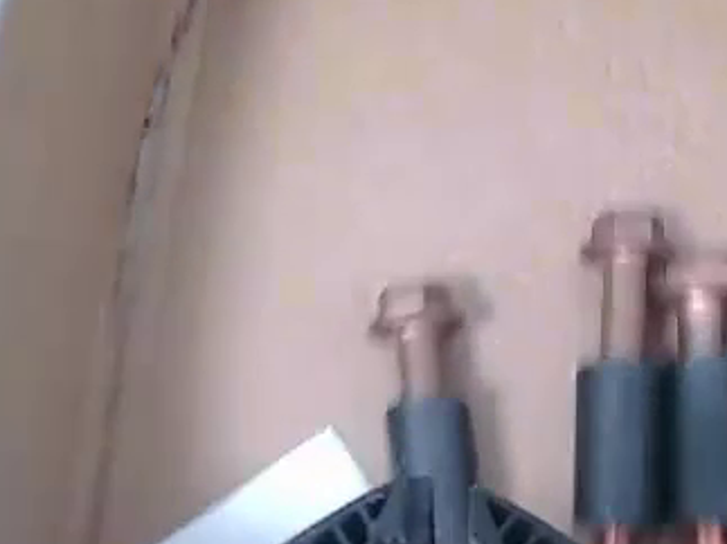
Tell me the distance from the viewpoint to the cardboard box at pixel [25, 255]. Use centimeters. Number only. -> 19.7
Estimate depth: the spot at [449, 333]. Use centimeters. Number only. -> 21.9
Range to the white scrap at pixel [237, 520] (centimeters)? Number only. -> 21.6
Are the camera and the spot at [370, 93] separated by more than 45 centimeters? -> no
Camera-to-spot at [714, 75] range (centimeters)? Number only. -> 23.5
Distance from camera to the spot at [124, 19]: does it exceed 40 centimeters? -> no
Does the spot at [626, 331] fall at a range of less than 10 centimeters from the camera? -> no
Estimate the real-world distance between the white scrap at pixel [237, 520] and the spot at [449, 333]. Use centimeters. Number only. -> 5.9
